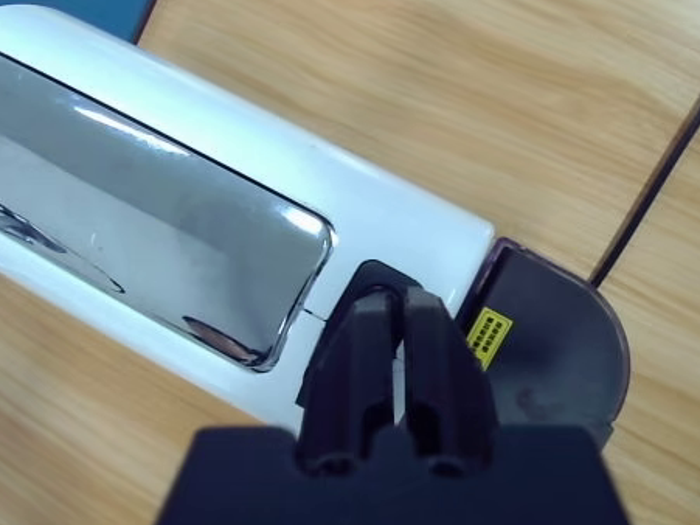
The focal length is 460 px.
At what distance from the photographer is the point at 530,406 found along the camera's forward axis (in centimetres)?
16.4

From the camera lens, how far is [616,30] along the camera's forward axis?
326mm

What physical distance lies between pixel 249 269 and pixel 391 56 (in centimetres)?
27.7

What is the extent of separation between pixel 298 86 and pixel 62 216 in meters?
0.26

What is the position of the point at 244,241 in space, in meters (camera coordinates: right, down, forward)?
(-0.029, -0.006, 0.135)

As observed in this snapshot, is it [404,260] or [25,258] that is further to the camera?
[25,258]

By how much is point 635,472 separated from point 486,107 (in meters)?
0.29

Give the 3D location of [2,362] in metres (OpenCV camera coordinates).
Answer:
(-0.295, 0.086, 0.408)

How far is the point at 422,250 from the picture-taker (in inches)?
5.13

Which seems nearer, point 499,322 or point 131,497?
point 499,322

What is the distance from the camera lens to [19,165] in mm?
151

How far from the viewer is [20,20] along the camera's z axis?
0.17 m

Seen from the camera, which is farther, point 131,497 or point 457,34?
point 131,497

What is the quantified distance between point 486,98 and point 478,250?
0.793ft

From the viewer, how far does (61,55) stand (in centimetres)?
16.2

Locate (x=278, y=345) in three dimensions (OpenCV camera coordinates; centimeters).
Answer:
(-2.0, 2.4, 13.1)

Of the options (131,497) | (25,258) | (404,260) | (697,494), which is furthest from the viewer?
(131,497)

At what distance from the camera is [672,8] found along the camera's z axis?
0.32 m

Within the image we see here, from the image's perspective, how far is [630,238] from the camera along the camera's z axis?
31.5 cm

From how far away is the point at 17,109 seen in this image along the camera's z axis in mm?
153

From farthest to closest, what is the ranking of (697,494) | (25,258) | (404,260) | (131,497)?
(131,497) > (697,494) > (25,258) > (404,260)

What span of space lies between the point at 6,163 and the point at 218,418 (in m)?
0.27

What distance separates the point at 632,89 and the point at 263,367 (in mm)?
328
